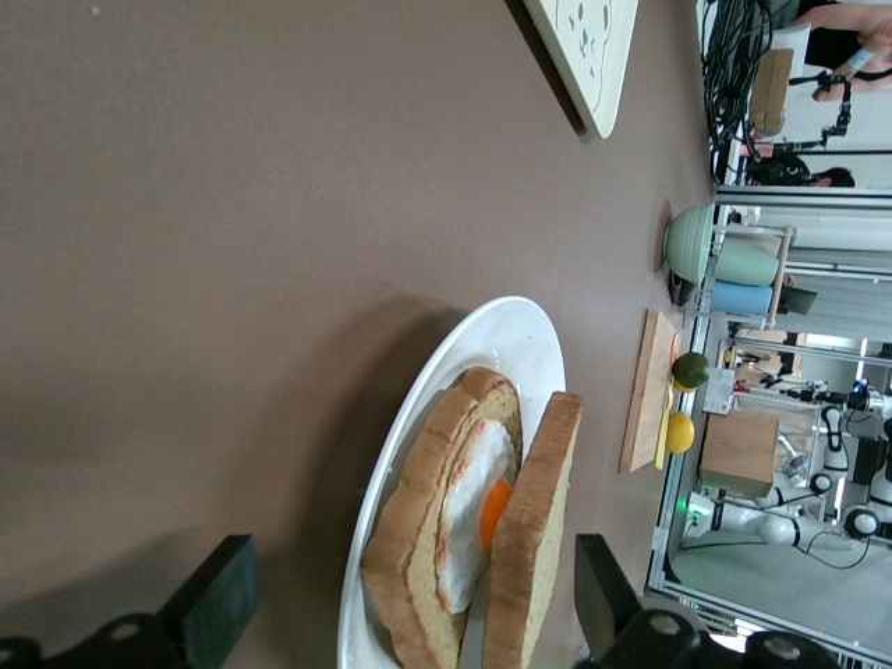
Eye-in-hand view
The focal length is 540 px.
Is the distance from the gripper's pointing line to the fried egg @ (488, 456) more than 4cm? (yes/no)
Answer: No.
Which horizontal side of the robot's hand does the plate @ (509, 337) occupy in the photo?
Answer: right
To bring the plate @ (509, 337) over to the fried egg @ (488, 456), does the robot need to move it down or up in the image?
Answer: down
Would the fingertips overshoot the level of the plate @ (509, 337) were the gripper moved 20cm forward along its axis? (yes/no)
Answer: Yes.
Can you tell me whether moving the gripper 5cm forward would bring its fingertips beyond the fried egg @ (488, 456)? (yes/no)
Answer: No.
